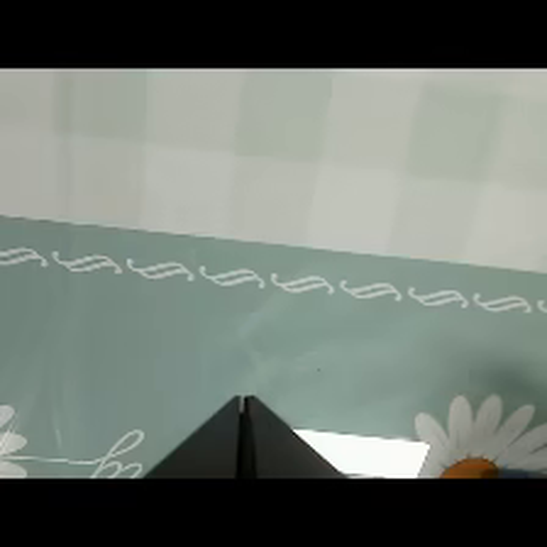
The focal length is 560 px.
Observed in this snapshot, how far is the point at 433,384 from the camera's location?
322 millimetres

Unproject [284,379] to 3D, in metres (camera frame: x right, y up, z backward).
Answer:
(0.027, -0.043, -0.317)

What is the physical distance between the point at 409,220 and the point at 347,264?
38 millimetres

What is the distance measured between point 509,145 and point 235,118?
13.4 cm

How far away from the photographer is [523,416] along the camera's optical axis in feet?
1.093

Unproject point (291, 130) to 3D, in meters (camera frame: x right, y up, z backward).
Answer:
(0.026, 0.082, -0.263)

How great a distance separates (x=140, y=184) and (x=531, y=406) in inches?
10.11

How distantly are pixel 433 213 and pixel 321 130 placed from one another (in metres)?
0.073

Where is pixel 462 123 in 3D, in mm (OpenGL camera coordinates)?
(108, 86, -268)

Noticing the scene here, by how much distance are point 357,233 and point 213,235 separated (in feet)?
0.241

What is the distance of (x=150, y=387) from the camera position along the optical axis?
314mm

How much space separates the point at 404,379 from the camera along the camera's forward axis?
0.320 m

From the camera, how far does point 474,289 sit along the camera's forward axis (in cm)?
30.1

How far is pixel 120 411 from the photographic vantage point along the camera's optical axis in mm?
319

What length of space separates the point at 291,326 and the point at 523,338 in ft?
0.430

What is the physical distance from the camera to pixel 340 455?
0.339m

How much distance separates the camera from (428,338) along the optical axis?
1.020ft

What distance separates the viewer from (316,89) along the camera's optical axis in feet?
0.843
